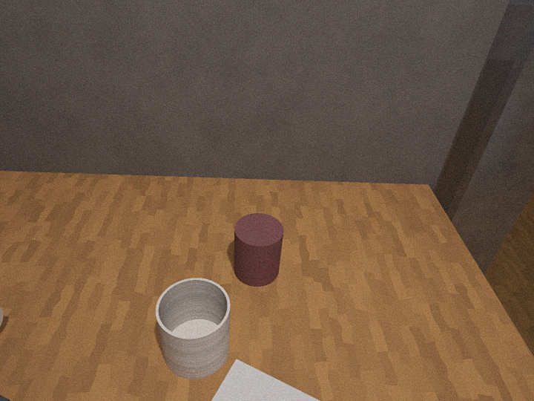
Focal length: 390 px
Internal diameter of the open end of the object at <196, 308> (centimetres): 6.0 centimetres
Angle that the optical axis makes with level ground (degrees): 38°
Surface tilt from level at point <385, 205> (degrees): 0°
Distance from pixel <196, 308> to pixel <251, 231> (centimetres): 9.8 centimetres
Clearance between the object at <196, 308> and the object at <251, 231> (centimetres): 6.1 centimetres
